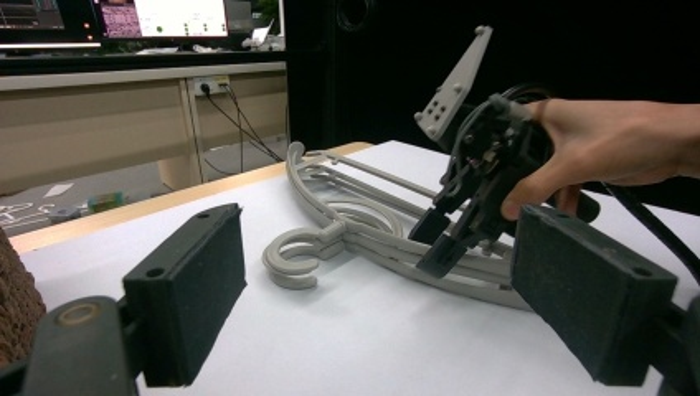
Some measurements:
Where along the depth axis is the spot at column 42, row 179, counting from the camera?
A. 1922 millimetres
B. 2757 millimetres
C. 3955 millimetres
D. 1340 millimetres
D. 1340 millimetres
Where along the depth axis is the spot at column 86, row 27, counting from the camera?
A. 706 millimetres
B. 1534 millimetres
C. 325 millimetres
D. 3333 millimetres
B. 1534 millimetres
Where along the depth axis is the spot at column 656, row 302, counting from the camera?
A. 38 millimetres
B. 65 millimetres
B. 65 millimetres
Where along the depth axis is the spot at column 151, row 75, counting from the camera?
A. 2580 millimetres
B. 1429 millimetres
B. 1429 millimetres
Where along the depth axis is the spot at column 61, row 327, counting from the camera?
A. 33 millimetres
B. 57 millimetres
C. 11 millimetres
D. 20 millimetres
B. 57 millimetres
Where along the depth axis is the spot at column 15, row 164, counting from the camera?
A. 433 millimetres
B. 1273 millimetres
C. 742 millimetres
B. 1273 millimetres
